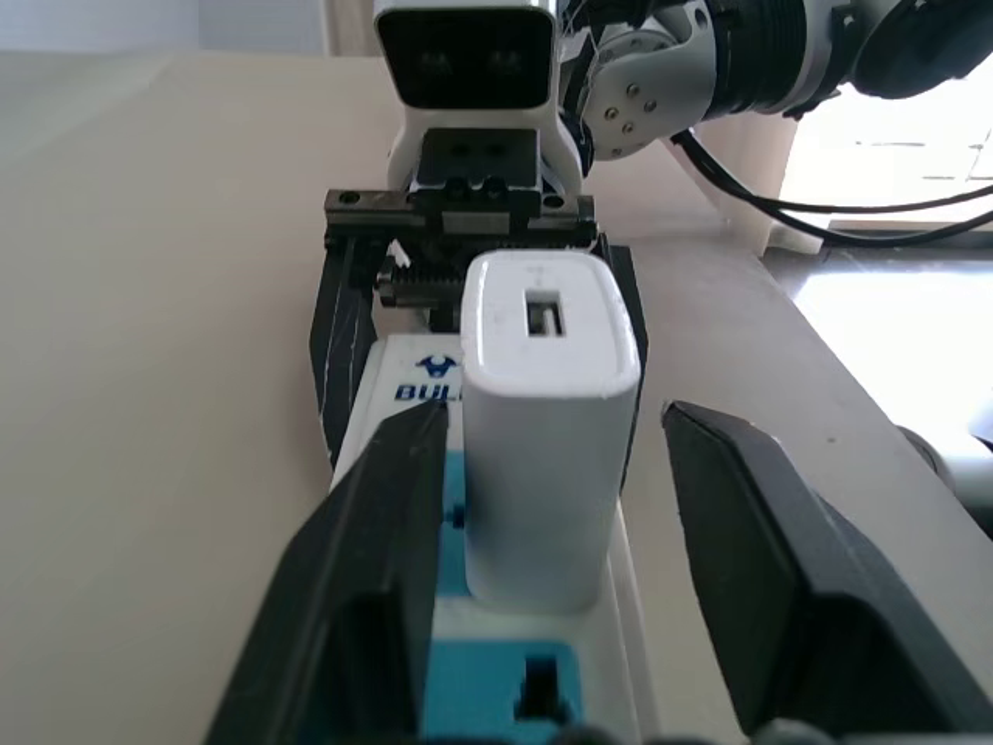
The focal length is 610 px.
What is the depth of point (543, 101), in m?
0.17
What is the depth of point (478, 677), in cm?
9.3
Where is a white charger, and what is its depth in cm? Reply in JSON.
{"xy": [548, 421], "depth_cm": 8.2}
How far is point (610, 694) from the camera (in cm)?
9.0
